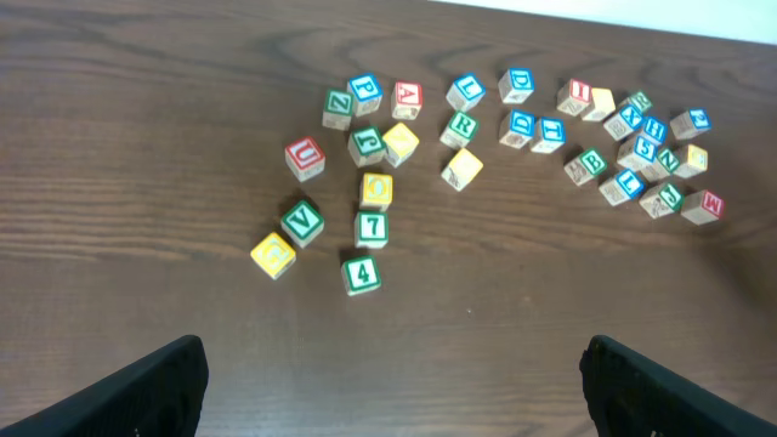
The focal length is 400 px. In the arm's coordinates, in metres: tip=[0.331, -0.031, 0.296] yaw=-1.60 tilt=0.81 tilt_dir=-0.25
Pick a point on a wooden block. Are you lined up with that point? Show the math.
Wooden block: at (273, 254)
Where the gripper would land if it went straight down: (317, 353)
Gap right in the image ≈ -0.048 m
Gap up in the image ≈ 0.087 m
Image right, in the arm's axes = (cos(yaw), sin(yaw)) = (cos(-1.60), sin(-1.60)) = (-0.029, -1.000)
Image up, in the arm's axes = (-sin(yaw), cos(yaw)) = (1.000, -0.029)
Move = gap right × image right + gap up × image up = -0.048 × (-0.029, -1.000) + 0.087 × (1.000, -0.029) = (0.088, 0.045) m
Goal = tip + move = (0.331, -0.031) + (0.088, 0.045) = (0.419, 0.014) m
Distance to move = √(0.088² + 0.045²) = 0.099 m
Lined up (within 0.02 m)? 0.099 ≥ 0.02, so no
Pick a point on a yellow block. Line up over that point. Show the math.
Yellow block: at (401, 140)
Where the gripper would land if it went straight down: (317, 353)
Gap right in the image ≈ 0.072 m
Gap up in the image ≈ 0.219 m
Image right, in the arm's axes = (cos(yaw), sin(yaw)) = (cos(-1.60), sin(-1.60)) = (-0.029, -1.000)
Image up, in the arm's axes = (-sin(yaw), cos(yaw)) = (1.000, -0.029)
Move = gap right × image right + gap up × image up = 0.072 × (-0.029, -1.000) + 0.219 × (1.000, -0.029) = (0.217, -0.078) m
Goal = tip + move = (0.331, -0.031) + (0.217, -0.078) = (0.548, -0.109) m
Distance to move = √(0.217² + (-0.078)²) = 0.231 m
Lined up before moving (within 0.02 m)? 0.231 ≥ 0.02, so no
